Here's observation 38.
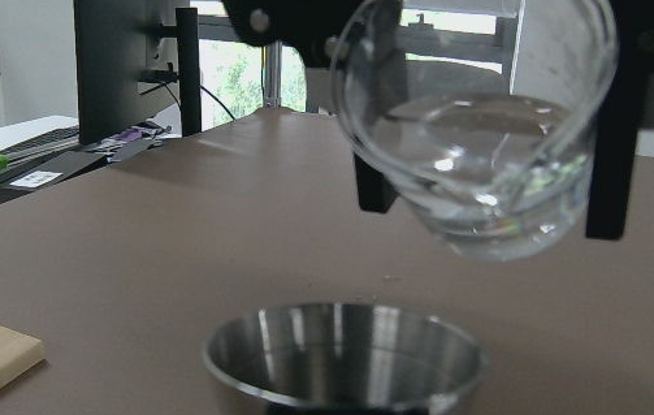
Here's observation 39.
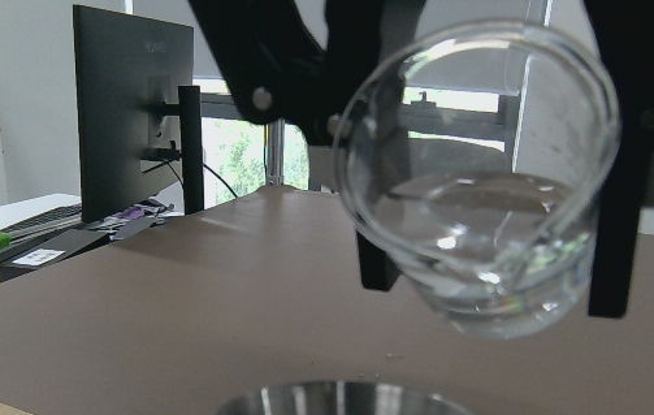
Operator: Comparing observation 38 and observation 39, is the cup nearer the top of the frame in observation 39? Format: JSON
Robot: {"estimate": "no"}
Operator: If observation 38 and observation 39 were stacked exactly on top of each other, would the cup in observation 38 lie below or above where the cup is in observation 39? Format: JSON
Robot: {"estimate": "above"}
